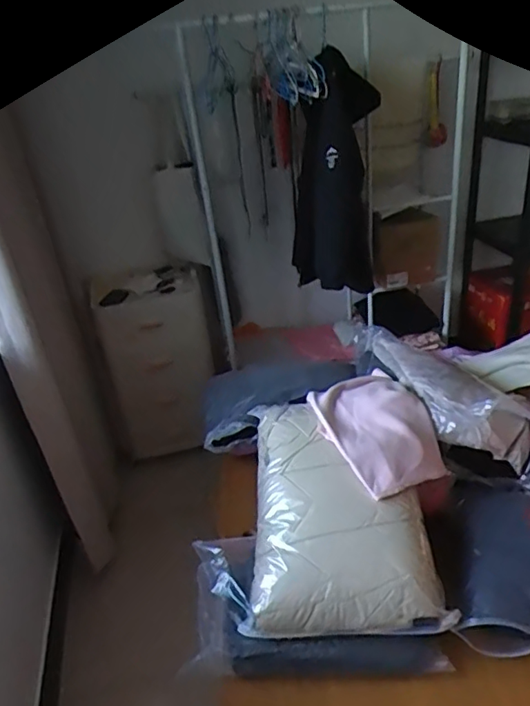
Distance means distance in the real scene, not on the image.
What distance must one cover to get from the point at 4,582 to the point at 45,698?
1.153 ft

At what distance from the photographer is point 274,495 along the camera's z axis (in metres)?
1.164

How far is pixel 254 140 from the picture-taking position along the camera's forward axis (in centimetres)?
216.9

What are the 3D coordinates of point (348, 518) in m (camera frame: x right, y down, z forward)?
(0.163, 0.324, 1.074)

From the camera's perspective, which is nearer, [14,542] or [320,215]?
[14,542]

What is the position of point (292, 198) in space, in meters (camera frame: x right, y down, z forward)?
(0.116, -0.654, 2.326)

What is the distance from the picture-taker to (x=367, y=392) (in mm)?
1286

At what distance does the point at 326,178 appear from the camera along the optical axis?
5.713ft

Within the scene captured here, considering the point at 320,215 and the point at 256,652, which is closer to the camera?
the point at 256,652

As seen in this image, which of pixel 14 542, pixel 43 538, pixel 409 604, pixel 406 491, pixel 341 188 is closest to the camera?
pixel 409 604

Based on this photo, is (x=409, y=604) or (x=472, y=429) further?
(x=472, y=429)

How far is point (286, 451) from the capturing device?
1.241 m

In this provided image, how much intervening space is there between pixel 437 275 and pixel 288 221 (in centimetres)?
66.6

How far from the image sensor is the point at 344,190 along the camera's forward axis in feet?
5.707

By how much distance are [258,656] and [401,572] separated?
31.5 centimetres

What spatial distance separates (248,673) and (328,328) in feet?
5.852

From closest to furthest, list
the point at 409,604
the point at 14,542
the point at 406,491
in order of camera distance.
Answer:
1. the point at 409,604
2. the point at 406,491
3. the point at 14,542

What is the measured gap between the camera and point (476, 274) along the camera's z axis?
2697mm

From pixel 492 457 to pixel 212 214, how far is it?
1.351 meters

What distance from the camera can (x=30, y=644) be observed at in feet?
4.549

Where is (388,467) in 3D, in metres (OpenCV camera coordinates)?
(0.251, 0.234, 1.118)

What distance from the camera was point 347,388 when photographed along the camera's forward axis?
1339mm

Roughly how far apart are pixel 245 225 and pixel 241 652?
5.481 ft
